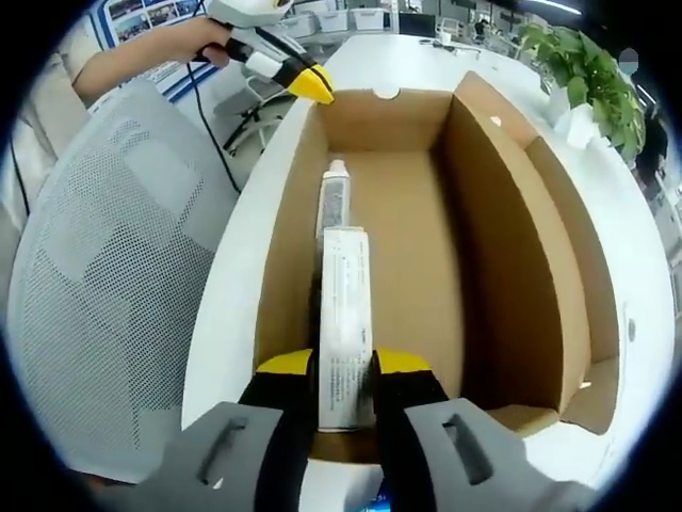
<question>Which has the larger depth value, the point at [392, 116] or the point at [240, 381]?</question>
<answer>point at [392, 116]</answer>
<question>What's the camera's distance to the point at [253, 192]? Answer in millimeters. Just the number.</question>
<answer>260</answer>
<question>From where the camera is, is the point at [278, 362] the more distant one compared to the point at [309, 240]? True or false?</question>
<answer>false</answer>
<question>Compute the depth of the point at [467, 170] in camera coordinates. Answer in millimeters. Just the number.</question>
<answer>180</answer>
<question>How far is the point at [253, 192] located from the point at [513, 310]? Answer in millimeters. Just the number.</question>
<answer>292</answer>
<question>Find the distance between the point at [513, 310] and the camera. Answer in millimeters. Just the number.</question>
<answer>114</answer>
<question>distance from the point at [392, 116] to the point at [467, 170]? Answer in millimeters. Just the number.</question>
<answer>102</answer>
